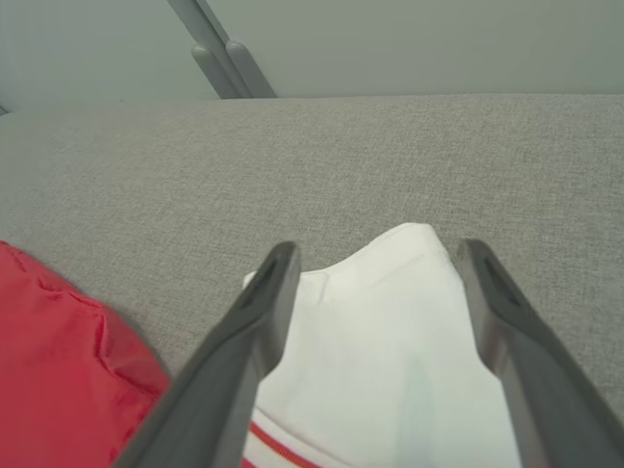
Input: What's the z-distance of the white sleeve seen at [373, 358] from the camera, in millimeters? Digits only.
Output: 171
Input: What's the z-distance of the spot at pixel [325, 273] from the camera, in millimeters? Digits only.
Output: 205
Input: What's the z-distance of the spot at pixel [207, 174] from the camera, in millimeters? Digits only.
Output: 293
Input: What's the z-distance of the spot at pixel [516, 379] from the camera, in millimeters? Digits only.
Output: 66
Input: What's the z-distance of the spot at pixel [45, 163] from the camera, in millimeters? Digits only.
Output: 399
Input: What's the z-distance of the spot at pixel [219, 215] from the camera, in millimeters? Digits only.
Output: 261
